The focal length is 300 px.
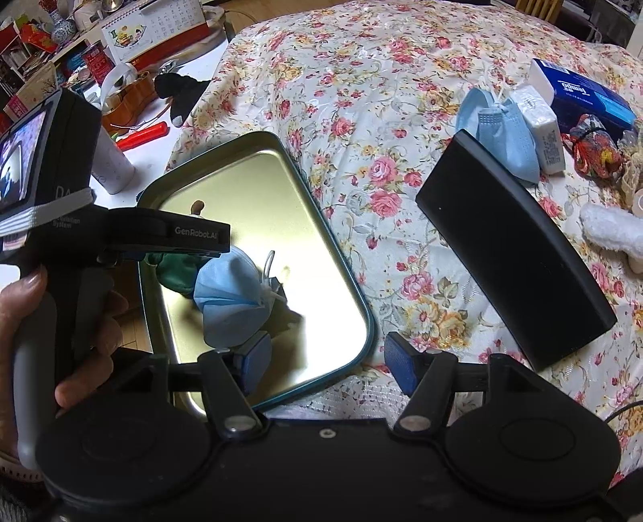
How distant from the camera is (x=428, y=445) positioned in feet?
0.164

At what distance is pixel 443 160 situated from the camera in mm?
186

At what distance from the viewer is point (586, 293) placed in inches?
4.86

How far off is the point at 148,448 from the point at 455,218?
0.208 meters

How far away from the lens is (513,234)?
159 millimetres

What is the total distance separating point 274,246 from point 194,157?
167 millimetres

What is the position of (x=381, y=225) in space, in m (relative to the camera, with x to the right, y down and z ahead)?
(0.041, -0.032, 0.234)

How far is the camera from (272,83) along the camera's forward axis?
1.165 ft

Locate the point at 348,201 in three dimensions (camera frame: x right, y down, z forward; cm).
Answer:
(1.6, -5.5, 25.6)

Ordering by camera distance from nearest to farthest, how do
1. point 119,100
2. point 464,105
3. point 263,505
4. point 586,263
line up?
point 263,505 < point 586,263 < point 464,105 < point 119,100

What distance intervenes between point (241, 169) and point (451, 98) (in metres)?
0.259

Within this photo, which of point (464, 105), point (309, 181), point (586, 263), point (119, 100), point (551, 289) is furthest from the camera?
point (119, 100)

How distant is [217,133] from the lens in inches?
13.13

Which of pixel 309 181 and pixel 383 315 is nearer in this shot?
pixel 383 315

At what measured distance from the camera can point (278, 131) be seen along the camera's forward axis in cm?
35.6

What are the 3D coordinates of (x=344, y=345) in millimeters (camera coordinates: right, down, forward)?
(12, 67, 245)

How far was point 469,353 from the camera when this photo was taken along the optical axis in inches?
7.38

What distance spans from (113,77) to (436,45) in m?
0.543

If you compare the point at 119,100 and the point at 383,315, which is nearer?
the point at 383,315

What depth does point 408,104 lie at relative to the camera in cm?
26.8

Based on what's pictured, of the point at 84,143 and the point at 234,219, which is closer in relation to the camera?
the point at 84,143

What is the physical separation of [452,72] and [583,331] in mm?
315

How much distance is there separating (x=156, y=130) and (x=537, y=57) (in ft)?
2.142
